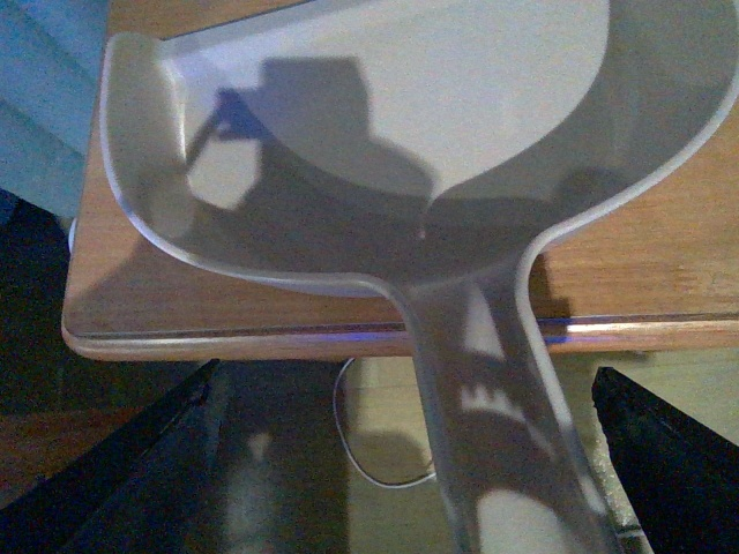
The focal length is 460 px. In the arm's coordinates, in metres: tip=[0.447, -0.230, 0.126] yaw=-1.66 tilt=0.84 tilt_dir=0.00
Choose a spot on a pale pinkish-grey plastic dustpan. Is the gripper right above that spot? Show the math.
Pale pinkish-grey plastic dustpan: at (348, 104)
Going straight down, the gripper lands at: (409, 381)
Offset right in the image ≈ -0.026 m
Offset up in the image ≈ 0.128 m
Image right, in the arm's axes = (cos(yaw), sin(yaw)) = (cos(-1.66), sin(-1.66)) = (-0.089, -0.996)
Image up, in the arm's axes = (-sin(yaw), cos(yaw)) = (0.996, -0.089)
Move = offset right × image right + offset up × image up = -0.026 × (-0.089, -0.996) + 0.128 × (0.996, -0.089) = (0.130, 0.015) m
Goal = tip + move = (0.447, -0.230) + (0.130, 0.015) = (0.577, -0.215) m
Length of the move = √(0.130² + 0.015²) = 0.131 m
Lined up (within 0.02 m)? 0.131 ≥ 0.02, so no
